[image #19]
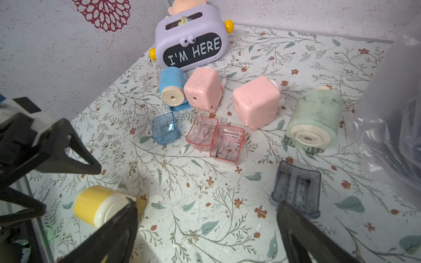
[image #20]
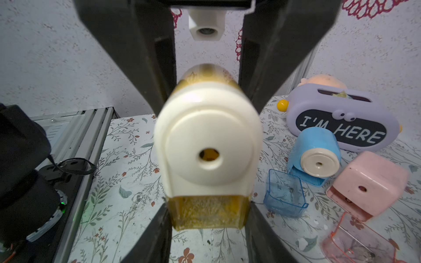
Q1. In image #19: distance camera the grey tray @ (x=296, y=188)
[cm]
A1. 22.9 cm

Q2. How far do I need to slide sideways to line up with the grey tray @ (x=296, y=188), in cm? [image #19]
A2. right: 13.5 cm

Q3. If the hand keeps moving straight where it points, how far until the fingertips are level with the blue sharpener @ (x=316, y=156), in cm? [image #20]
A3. 11.9 cm

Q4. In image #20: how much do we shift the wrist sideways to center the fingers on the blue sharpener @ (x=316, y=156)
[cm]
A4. right: 16.1 cm

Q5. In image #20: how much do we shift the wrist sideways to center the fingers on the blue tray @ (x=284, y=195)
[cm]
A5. right: 12.6 cm

